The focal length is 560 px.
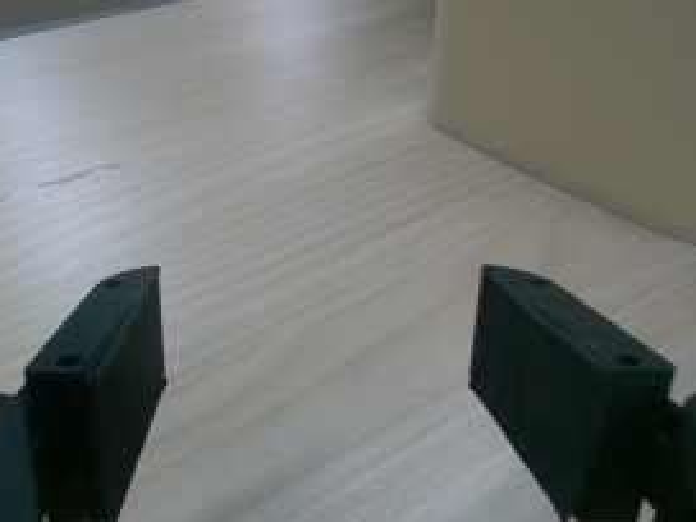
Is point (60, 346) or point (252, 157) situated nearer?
point (60, 346)

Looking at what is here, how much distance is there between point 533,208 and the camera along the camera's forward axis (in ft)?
0.699

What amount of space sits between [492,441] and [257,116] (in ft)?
0.607

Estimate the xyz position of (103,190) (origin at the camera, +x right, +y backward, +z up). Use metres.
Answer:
(-0.097, -0.210, 0.028)

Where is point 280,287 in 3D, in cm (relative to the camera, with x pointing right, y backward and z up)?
(-2.2, -17.4, -0.8)

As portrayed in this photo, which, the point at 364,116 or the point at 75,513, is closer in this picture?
the point at 75,513

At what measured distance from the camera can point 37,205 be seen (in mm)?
201

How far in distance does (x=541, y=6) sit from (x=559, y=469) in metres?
0.166

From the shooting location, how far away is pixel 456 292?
17.7 centimetres

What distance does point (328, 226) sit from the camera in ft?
0.654

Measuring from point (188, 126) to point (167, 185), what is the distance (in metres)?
0.050

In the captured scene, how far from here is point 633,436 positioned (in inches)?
2.91

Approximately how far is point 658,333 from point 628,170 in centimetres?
6.2

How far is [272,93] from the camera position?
0.922 ft

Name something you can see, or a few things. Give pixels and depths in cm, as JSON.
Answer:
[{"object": "bin", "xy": [628, 72], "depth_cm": 18.8}]

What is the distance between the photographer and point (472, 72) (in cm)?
22.6

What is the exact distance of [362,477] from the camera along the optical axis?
0.128 meters

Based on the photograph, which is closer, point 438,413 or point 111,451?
point 111,451
